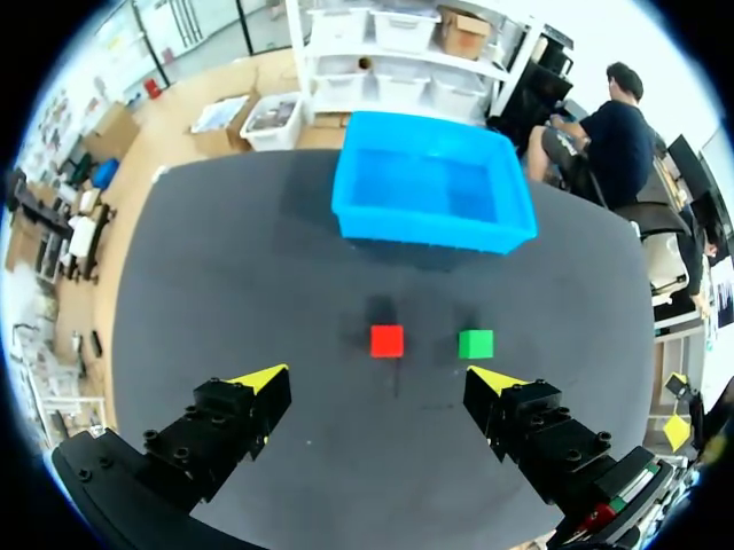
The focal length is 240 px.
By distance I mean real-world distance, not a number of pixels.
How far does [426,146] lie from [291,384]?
358 mm

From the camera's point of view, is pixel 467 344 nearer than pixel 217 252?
Yes

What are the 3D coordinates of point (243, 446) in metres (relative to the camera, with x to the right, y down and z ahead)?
(-0.044, 0.054, 0.057)

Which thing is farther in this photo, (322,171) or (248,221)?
(322,171)

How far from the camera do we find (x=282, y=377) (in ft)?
0.330

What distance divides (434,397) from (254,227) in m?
0.303

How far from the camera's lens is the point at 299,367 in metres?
0.243

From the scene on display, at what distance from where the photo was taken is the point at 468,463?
0.728 ft

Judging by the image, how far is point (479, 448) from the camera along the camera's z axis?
0.748ft

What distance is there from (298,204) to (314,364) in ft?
0.662

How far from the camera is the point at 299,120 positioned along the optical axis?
46.08 inches

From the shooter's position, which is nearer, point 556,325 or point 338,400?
point 338,400

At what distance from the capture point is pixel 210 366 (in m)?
0.230

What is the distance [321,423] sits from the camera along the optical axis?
9.02 inches

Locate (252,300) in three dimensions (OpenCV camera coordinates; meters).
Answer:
(-0.146, 0.024, 0.258)

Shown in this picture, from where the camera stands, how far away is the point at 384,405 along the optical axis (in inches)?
9.45

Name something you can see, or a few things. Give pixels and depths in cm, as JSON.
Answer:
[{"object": "worktop", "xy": [231, 288], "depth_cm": 25.8}, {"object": "green cube", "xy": [476, 342], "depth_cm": 23.6}, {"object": "blue plastic box", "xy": [424, 235], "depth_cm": 26.7}, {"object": "red cube", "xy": [387, 339], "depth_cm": 23.1}]

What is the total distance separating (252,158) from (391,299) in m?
0.308
